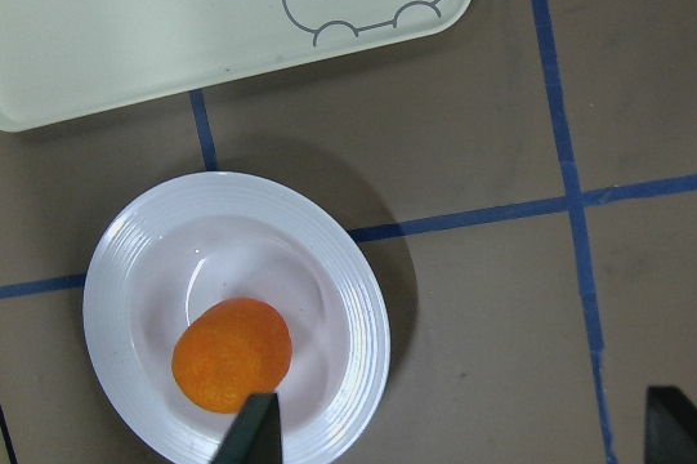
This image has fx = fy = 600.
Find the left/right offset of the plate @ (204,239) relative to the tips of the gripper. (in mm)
160 mm to the left

